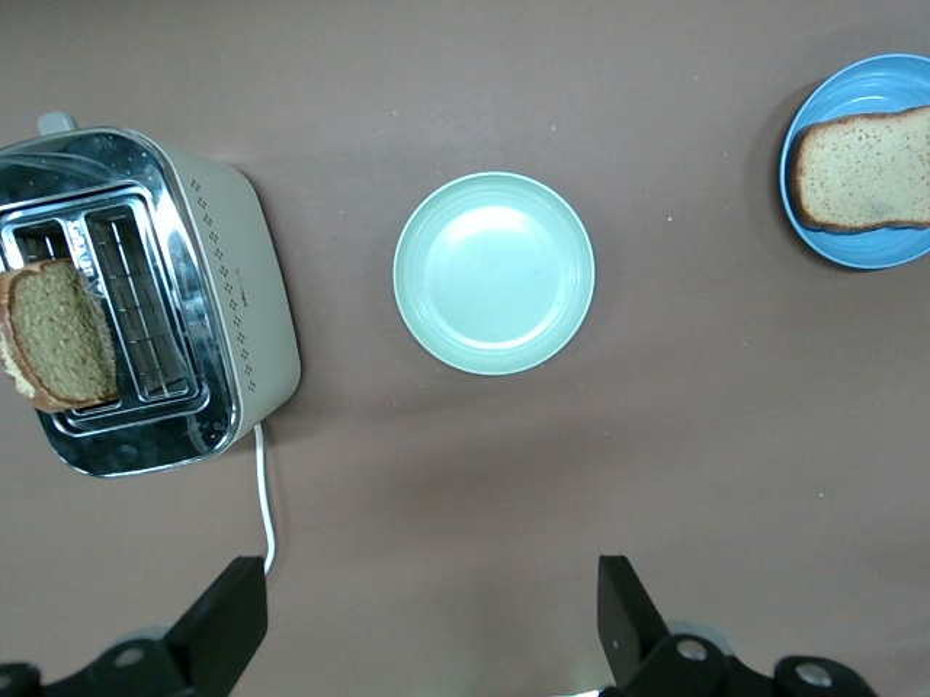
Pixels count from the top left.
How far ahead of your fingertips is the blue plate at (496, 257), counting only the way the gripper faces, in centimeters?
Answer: 41.8
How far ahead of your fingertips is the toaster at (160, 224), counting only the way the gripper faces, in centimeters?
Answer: 24.0
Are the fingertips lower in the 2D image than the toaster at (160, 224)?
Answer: yes
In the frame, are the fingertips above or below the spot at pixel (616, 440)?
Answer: below
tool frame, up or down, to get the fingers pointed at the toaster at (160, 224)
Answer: up
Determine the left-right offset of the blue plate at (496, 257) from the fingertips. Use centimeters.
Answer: 3.6 right
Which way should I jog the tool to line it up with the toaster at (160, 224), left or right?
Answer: left
